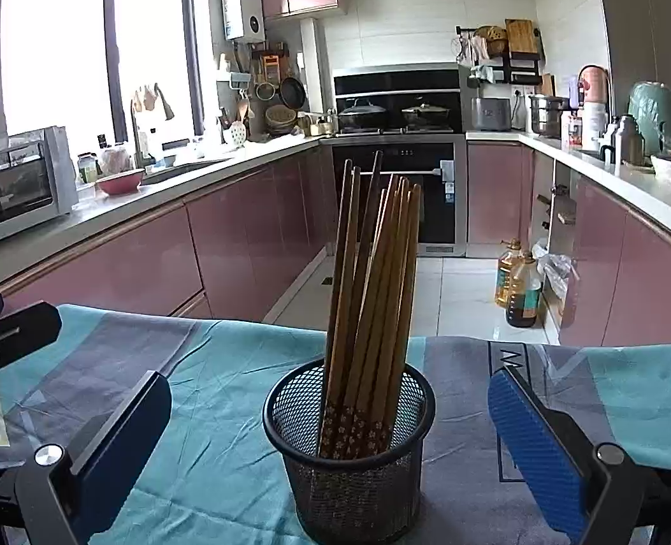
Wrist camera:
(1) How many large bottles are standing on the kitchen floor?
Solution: There are two large bottles on the floor.
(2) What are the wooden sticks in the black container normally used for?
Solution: Picking up and eating food
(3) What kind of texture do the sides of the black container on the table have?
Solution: A fine open wire mesh
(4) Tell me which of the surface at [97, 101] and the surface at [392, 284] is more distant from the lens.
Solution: surface at [97, 101]
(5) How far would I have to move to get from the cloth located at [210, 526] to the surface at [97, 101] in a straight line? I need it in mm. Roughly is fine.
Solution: 1824
